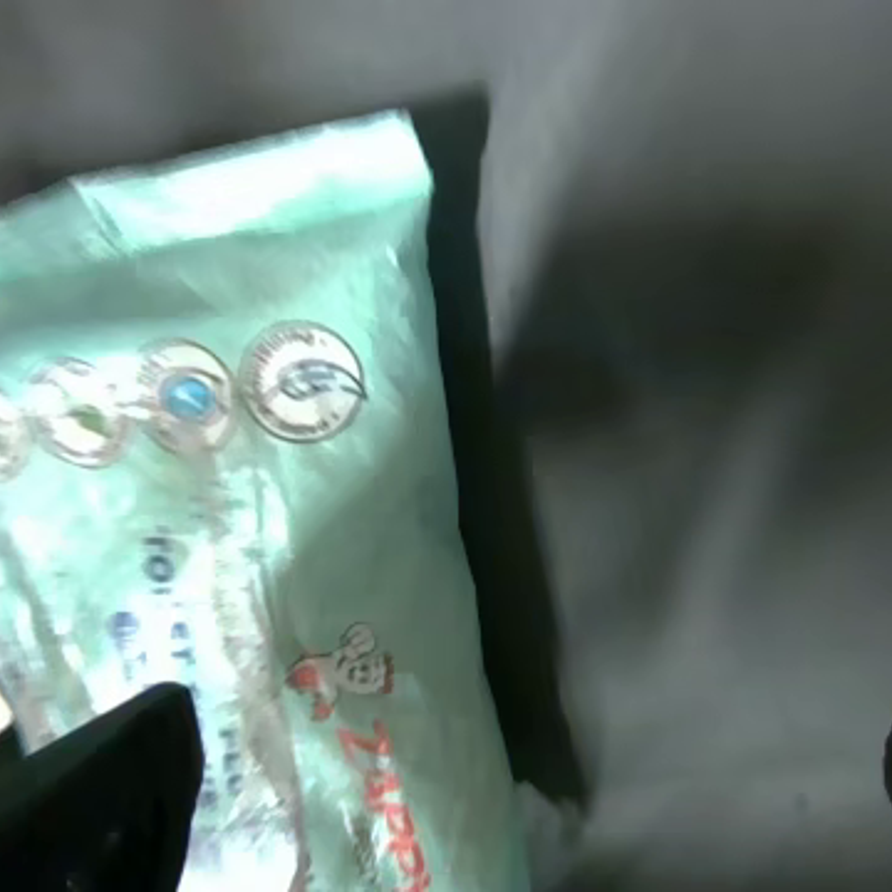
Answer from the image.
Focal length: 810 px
The forward offset of the teal packet @ (144, 350) from the gripper's fingertips along the gripper's axis is 2.3 centimetres.
To center on the teal packet @ (144, 350), the arm must translate left.
In the gripper's frame, the teal packet @ (144, 350) sits relative to its pointing line, up or down, at 3.9 centimetres up.
